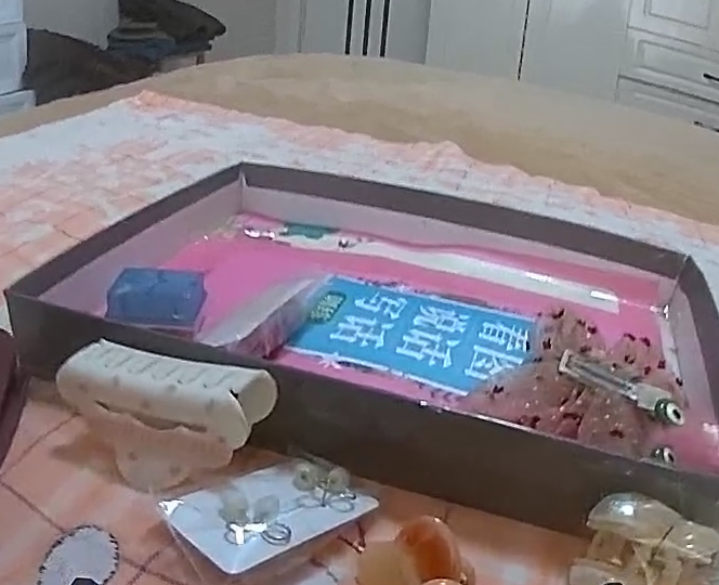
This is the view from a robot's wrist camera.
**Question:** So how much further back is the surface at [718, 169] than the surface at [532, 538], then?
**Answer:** around 76.0 centimeters

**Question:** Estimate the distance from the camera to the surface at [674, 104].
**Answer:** around 238.6 centimeters

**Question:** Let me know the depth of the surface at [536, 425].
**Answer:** around 24.3 centimeters

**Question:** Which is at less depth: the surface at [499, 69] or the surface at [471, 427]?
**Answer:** the surface at [471, 427]

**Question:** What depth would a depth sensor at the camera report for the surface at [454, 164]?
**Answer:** around 61.2 centimeters

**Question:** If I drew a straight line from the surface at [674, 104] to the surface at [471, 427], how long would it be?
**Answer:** around 262.8 centimeters

